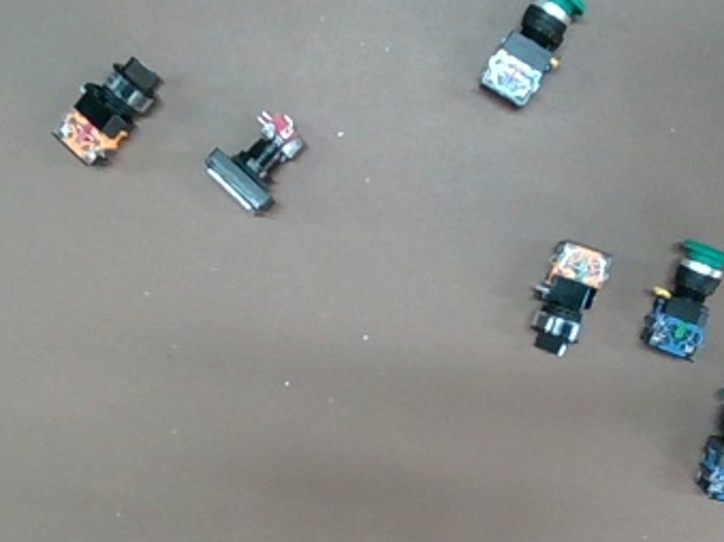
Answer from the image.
- the surface at (579,538) depth: 61 cm
- point-to-point distance the surface at (212,50)–the surface at (579,538): 45 cm
- the surface at (609,287) z distance from camera: 59 cm
- distance camera to the surface at (297,60): 59 cm
- the surface at (54,28) distance from lens: 60 cm
